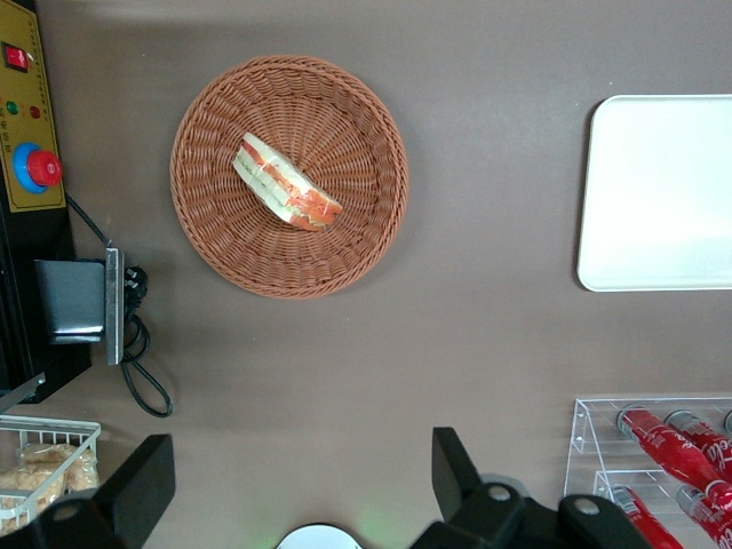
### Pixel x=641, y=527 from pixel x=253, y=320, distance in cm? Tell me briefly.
~63.4 cm

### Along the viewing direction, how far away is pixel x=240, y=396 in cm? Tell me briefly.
Somewhere near 66.8 cm.

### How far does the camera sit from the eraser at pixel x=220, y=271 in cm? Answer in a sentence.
The camera can't see the eraser from here.

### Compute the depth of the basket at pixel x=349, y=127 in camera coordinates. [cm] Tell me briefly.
About 57.2 cm from the camera.

